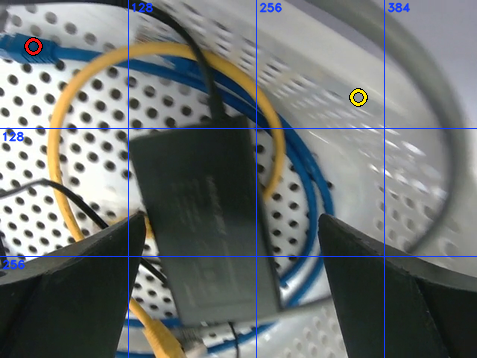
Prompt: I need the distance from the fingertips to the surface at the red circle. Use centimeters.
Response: 14.0

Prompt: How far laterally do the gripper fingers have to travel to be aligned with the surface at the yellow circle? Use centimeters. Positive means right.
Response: 4.2

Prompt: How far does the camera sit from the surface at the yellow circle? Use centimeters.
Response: 9.2

